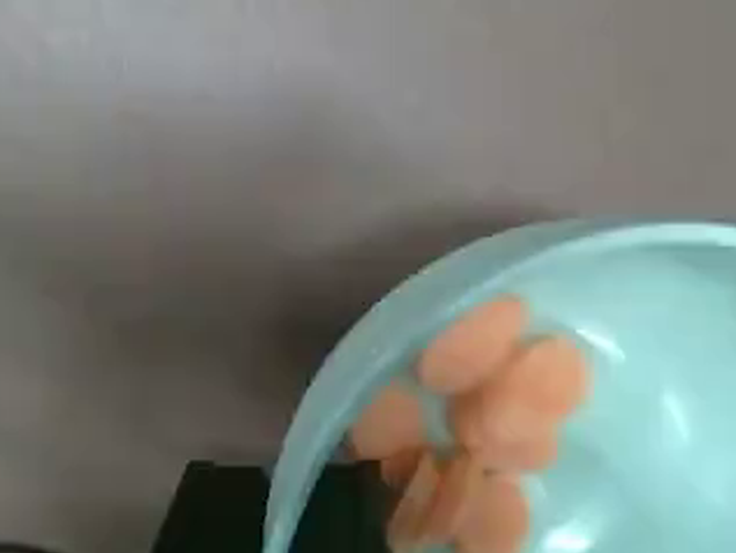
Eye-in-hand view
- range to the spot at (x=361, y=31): 181 millimetres
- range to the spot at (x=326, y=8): 179 millimetres
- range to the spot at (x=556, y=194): 194 millimetres
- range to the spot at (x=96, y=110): 174 millimetres
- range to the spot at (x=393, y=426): 172 millimetres
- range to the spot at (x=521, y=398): 173 millimetres
